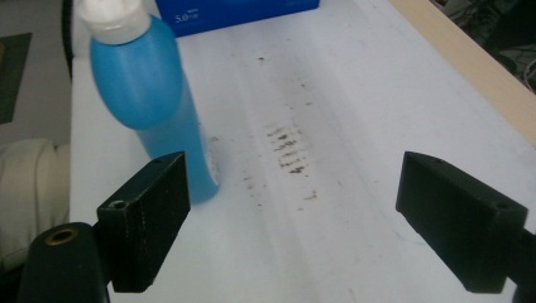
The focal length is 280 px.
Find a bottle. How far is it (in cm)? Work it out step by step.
Position in the image: (138, 73)
Opposite edges: (111, 111), (188, 86)
Span in the image = √((188 - 111)² + (111 - 86)²) = 81 px
Real span ≈ 4.6 cm
Depth = focal length · real span / span in the image = 280 · 4.6 / 81 = 15.9 cm
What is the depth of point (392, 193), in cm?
28.6
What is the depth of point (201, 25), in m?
0.411
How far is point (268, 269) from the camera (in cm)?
25.1
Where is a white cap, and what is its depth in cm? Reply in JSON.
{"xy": [116, 19], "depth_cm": 13.7}
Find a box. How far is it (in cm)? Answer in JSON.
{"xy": [192, 15], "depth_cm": 39.3}
